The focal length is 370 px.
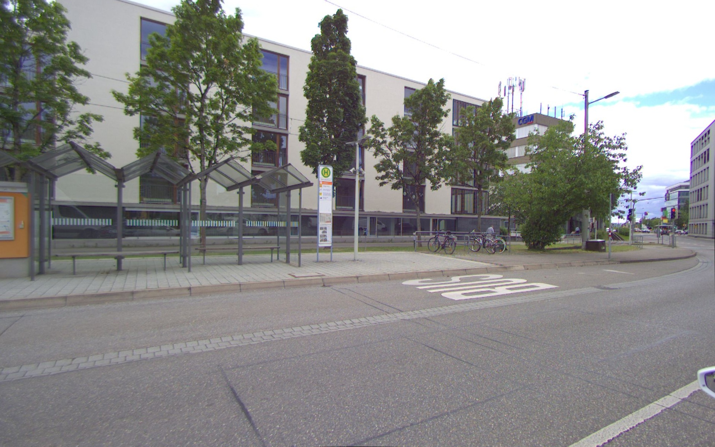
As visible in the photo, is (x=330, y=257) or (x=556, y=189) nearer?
(x=330, y=257)

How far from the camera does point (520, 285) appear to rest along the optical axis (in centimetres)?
947

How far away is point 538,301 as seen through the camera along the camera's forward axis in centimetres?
760

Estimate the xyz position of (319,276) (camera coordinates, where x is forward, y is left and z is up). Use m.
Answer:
(9.10, 1.01, -1.20)

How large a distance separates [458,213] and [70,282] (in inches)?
1191

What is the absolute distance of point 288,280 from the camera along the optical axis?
8632mm

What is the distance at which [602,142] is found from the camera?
18514mm

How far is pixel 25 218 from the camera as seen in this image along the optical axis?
26.5ft

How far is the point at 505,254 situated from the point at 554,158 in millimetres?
5639

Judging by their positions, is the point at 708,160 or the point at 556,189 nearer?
the point at 556,189

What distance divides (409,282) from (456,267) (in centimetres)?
272

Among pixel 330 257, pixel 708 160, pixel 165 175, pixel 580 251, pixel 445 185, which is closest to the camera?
pixel 165 175

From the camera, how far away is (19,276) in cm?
785

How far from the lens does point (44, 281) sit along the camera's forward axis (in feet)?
24.2

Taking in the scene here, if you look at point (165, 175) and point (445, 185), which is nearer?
point (165, 175)

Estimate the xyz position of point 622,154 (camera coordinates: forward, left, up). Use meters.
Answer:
(17.46, -12.49, 3.27)

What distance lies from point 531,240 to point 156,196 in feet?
72.1

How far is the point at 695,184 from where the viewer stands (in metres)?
76.2

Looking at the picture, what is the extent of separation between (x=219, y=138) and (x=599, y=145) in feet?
61.3

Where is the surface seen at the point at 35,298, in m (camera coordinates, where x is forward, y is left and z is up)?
(6.24, 5.53, -1.19)

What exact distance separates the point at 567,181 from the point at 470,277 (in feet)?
39.9

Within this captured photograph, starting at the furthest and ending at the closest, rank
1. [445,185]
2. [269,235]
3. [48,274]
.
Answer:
1. [445,185]
2. [269,235]
3. [48,274]

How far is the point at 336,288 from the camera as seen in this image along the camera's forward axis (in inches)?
332
